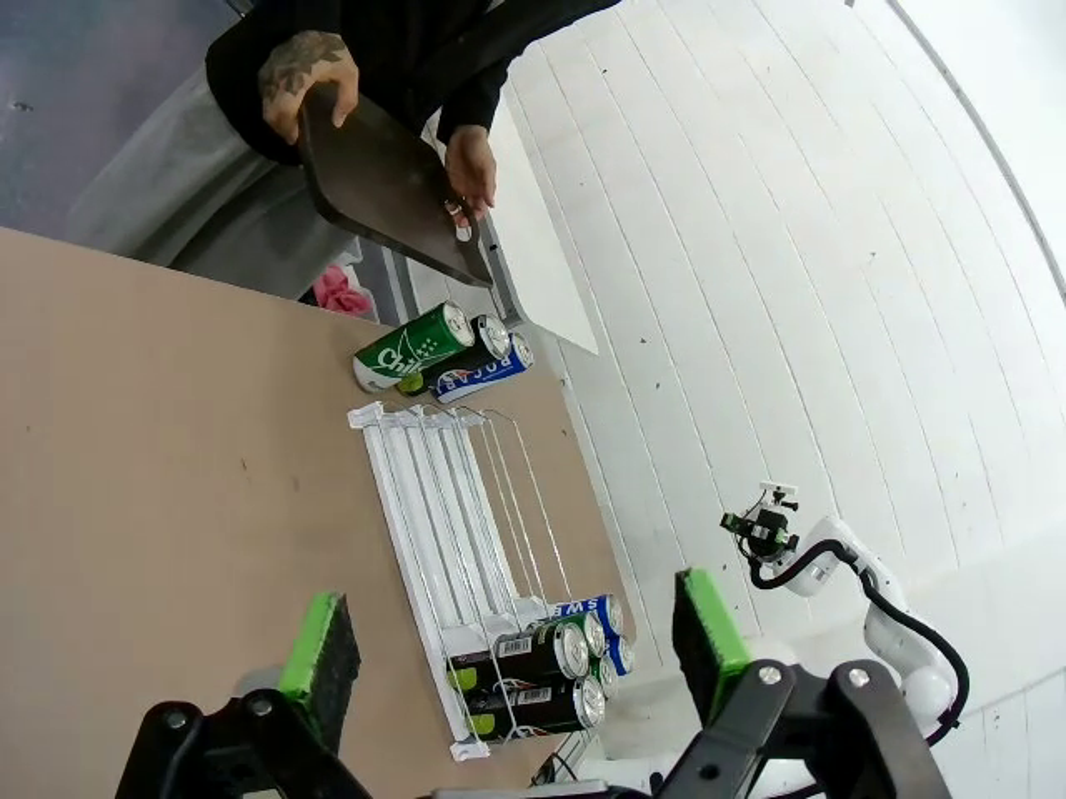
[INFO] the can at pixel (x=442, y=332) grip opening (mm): 49
